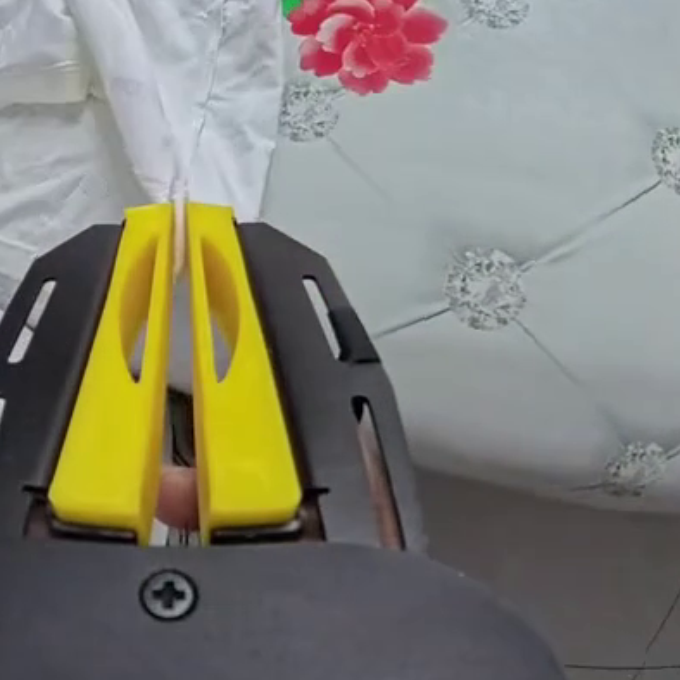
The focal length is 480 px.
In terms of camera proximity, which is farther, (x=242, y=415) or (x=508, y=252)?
(x=508, y=252)

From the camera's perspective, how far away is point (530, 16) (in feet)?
0.705

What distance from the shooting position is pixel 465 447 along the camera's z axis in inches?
9.11

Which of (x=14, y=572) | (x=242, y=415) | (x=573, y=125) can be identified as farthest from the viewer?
(x=573, y=125)

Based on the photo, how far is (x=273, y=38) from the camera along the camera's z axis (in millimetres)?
229

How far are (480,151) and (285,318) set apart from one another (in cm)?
17.4

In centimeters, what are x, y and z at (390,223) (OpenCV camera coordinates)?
(2.5, -5.2, 22.5)

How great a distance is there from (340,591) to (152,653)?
2.2 centimetres

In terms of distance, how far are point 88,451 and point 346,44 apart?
0.780ft

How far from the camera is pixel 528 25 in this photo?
0.215m

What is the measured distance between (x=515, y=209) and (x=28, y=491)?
218 mm

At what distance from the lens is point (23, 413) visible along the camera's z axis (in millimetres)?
62

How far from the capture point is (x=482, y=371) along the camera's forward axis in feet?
0.735

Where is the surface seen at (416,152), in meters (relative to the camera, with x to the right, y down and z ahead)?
(0.040, -0.085, 0.223)

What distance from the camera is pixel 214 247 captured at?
99mm

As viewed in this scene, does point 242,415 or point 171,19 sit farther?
point 171,19

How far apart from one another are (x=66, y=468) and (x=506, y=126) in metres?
0.230

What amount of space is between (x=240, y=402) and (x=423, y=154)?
0.184 m

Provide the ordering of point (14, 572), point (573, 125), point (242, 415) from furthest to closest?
point (573, 125) > point (242, 415) > point (14, 572)

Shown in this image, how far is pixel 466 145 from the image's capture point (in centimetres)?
22.1

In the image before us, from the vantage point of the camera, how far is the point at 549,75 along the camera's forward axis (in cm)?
21.6

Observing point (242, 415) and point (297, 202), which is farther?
point (297, 202)

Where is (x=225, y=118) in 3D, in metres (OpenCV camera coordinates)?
(-0.055, -0.115, 0.231)
